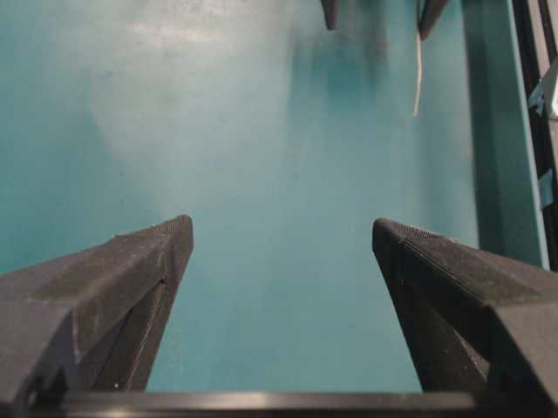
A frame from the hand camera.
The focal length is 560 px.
Give an estimate of the distance between pixel column 170, row 111 and pixel column 216, row 371. (in cm) Leave out the unit.
15.3

Along the viewing direction, how far away is pixel column 216, row 371? (in cm) Leave out the unit.
25.1

Give me the range from the camera to pixel column 132, row 44. (in cm) Leave out the unit.
35.0

How much distance separates the camera from pixel column 82, row 285? (in cm) Leave out the unit.
9.9

At what distance from the camera does pixel column 170, row 111 appear? (in cm) Leave out the unit.
32.4

For my depth test, please say which of pixel column 207, row 94 and pixel column 466, row 283 is the farther object.
pixel column 207, row 94

